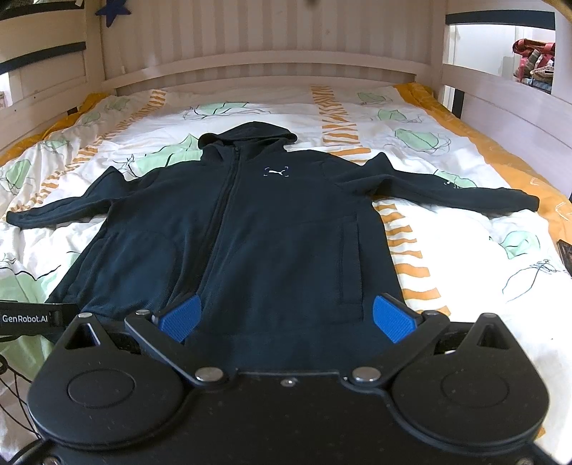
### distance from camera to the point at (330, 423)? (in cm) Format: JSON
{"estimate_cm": 4.2}

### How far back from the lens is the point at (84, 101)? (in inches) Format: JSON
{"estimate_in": 39.3}

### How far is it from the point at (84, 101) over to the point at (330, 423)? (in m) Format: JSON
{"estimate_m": 1.670}

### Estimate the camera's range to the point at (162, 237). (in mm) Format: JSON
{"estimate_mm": 342}

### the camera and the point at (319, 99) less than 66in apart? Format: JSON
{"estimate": true}

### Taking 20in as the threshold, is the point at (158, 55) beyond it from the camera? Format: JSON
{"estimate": true}

